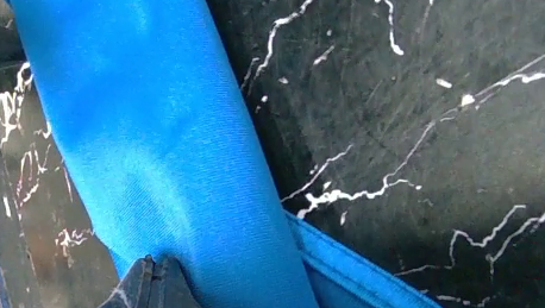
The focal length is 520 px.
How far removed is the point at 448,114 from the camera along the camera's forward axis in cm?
10.4

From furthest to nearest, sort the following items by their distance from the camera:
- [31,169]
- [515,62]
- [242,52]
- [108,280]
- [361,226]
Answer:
[31,169], [108,280], [242,52], [361,226], [515,62]

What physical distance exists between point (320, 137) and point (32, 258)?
0.208m

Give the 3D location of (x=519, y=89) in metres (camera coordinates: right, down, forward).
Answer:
(0.041, -0.010, 0.096)

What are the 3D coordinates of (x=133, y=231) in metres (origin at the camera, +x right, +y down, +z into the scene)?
(-0.041, 0.023, 0.147)

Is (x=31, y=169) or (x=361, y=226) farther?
(x=31, y=169)

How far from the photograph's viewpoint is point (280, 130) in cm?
13.3

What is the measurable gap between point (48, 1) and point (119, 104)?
46mm

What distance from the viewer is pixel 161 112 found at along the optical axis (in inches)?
5.42

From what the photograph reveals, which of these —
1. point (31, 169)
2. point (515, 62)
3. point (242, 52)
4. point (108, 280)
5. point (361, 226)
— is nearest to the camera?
point (515, 62)

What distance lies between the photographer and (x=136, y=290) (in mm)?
109

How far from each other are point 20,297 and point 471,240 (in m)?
0.275

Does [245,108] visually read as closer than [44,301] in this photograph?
Yes

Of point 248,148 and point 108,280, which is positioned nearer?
point 248,148

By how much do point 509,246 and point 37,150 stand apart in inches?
8.59

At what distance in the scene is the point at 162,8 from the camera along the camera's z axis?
0.137m

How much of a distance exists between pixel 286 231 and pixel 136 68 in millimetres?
62

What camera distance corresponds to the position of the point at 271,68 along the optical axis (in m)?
0.134

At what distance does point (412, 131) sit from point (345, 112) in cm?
1.6

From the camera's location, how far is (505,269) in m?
0.098

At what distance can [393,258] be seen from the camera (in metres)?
0.113

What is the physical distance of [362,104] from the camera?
0.117 metres

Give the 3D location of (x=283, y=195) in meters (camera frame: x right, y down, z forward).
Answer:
(0.002, 0.011, 0.133)
